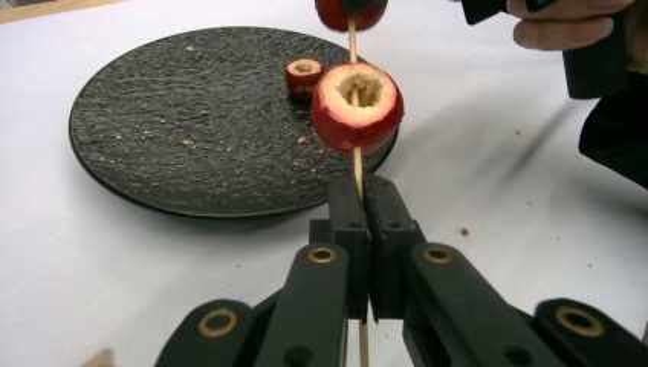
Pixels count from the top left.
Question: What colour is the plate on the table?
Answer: Black

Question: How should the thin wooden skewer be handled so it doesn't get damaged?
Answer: Gently, without bending it

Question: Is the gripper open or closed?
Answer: The gripper is closed around the skewer.

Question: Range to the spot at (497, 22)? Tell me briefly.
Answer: The camera is 414 mm from the spot at (497, 22).

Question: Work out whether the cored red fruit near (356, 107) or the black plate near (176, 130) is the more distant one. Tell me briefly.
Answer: The farther one is the black plate.

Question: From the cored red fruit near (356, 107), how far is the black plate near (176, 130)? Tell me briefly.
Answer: roughly 160 mm

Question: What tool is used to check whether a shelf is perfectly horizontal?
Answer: A spirit level

